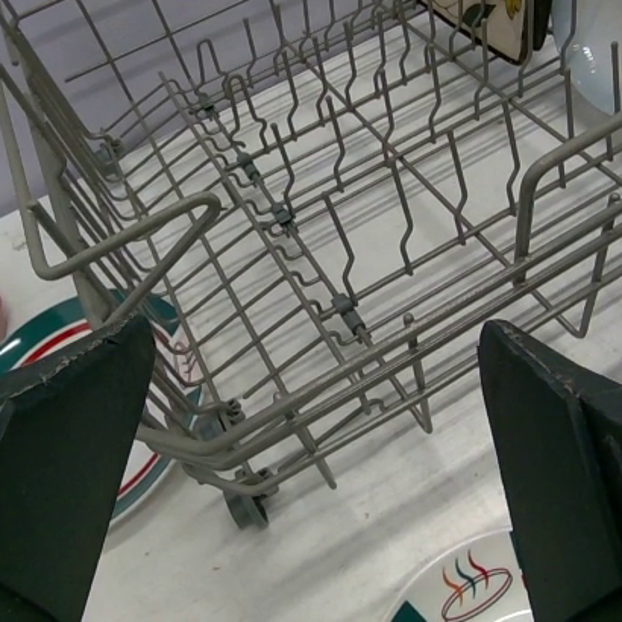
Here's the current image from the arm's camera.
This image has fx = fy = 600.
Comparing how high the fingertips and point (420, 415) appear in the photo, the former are higher.
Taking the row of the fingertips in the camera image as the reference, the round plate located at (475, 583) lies below it.
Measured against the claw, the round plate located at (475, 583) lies right.
